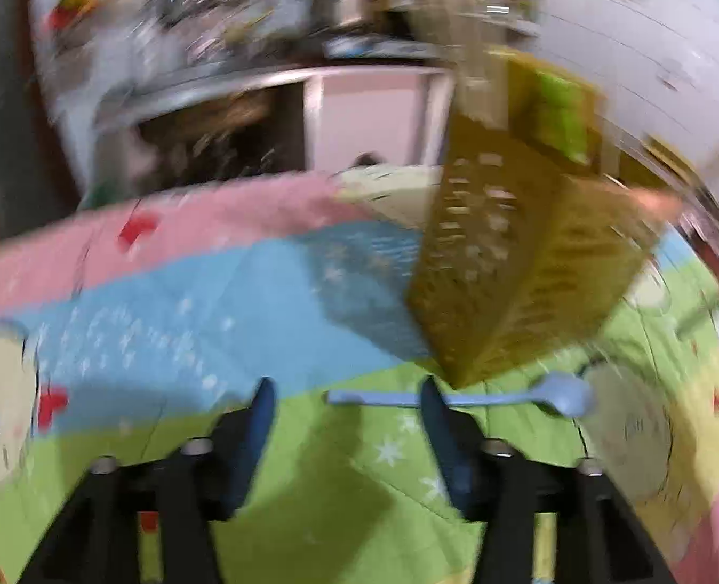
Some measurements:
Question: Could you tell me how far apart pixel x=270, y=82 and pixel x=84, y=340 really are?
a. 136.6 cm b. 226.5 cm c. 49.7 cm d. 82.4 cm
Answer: d. 82.4 cm

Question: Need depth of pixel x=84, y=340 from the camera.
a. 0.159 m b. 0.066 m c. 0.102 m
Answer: a. 0.159 m

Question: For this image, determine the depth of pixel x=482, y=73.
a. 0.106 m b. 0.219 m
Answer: a. 0.106 m

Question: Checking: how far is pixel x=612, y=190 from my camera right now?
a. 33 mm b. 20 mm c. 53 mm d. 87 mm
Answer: d. 87 mm

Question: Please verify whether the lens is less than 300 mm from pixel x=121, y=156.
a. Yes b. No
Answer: b. No

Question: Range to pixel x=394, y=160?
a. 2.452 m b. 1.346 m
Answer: b. 1.346 m

